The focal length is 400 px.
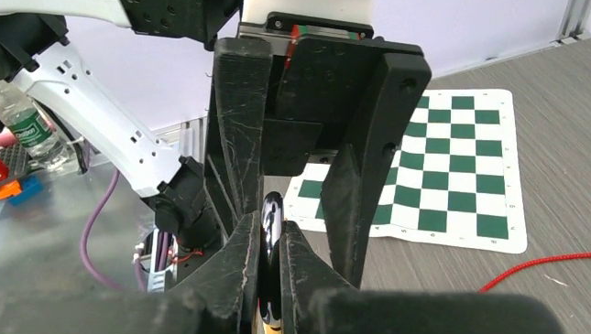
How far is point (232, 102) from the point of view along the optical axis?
16.8cm

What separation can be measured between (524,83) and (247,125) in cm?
69.2

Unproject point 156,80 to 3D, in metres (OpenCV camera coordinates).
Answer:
(-0.268, -0.167, 0.753)

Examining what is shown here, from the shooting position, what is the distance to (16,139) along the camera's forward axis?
84.5cm

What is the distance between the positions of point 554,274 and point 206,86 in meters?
0.641

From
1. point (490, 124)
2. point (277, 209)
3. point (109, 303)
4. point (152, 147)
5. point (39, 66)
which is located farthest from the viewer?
point (490, 124)

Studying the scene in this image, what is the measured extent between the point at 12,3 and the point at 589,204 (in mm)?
679

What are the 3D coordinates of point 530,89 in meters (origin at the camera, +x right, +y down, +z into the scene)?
(0.401, -0.133, 0.696)

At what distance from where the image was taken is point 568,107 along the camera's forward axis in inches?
25.59

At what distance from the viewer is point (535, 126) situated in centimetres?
63.5

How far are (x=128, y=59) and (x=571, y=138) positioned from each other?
741mm

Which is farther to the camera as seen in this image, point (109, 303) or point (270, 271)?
point (270, 271)

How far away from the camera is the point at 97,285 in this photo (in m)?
0.588

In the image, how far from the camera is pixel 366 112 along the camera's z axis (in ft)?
0.619

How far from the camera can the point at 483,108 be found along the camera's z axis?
68.5 cm

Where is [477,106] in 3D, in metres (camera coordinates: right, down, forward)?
(0.311, -0.103, 0.692)

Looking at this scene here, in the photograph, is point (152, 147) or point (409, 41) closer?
point (152, 147)

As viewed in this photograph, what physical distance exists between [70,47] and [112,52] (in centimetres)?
31.0

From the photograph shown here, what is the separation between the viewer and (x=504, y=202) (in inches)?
21.67

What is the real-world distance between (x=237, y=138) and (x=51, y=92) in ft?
1.082

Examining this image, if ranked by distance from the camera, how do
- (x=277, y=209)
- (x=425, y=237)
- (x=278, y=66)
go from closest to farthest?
1. (x=277, y=209)
2. (x=278, y=66)
3. (x=425, y=237)

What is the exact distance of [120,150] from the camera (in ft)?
1.462

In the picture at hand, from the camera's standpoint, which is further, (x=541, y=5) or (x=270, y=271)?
(x=541, y=5)
